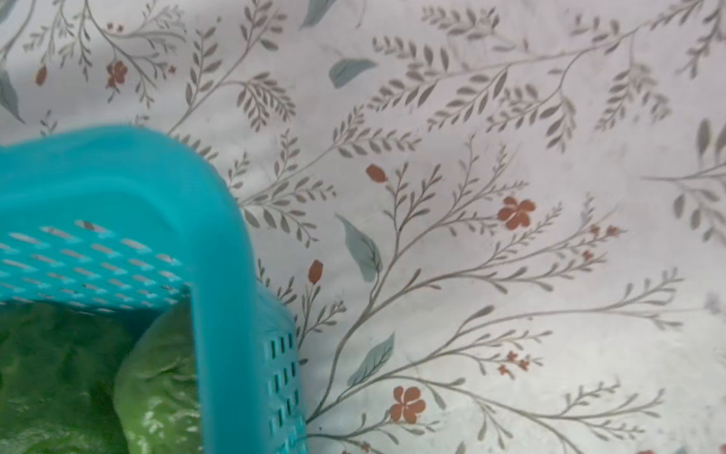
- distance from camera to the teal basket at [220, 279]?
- 8.7 centimetres
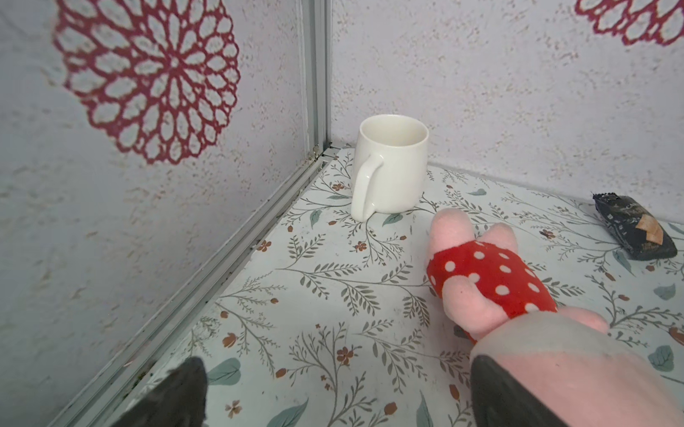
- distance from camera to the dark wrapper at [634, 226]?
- 29.8 centimetres
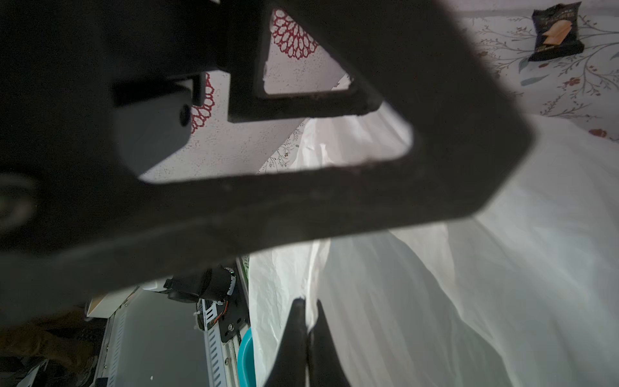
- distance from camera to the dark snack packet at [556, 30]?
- 33.3 centimetres
